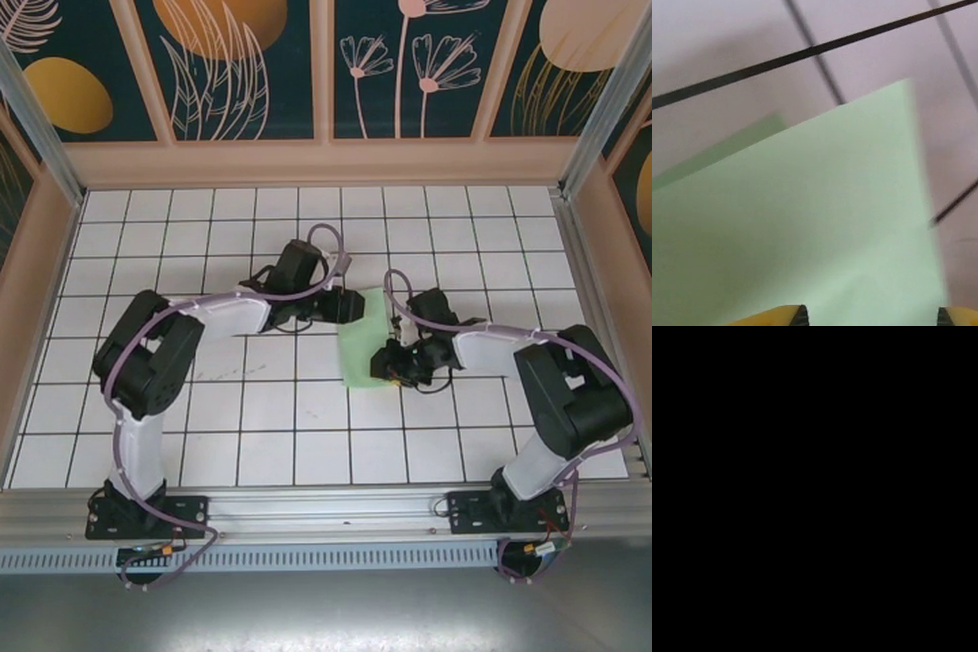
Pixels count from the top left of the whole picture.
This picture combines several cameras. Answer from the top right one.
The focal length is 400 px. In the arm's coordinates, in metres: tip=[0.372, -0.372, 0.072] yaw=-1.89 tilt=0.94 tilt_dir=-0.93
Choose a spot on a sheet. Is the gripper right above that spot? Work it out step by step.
Sheet: pixel (799, 227)
Going straight down, the gripper lands at: (762, 311)
Offset right in the picture ≈ 0.013 m
Offset up in the picture ≈ 0.032 m
Picture right, in the arm's axes = (cos(yaw), sin(yaw)) = (cos(-1.89), sin(-1.89)) = (-0.314, -0.949)
Picture up, in the arm's axes = (-sin(yaw), cos(yaw)) = (0.949, -0.314)
Move = offset right × picture right + offset up × picture up = 0.013 × (-0.314, -0.949) + 0.032 × (0.949, -0.314) = (0.026, -0.022) m
New position = tip + move = (0.372, -0.372) + (0.026, -0.022) = (0.398, -0.394) m
Length of the move = √(0.026² + (-0.022)²) = 0.034 m
Lined up (within 0.02 m)? 0.034 ≥ 0.02, so no
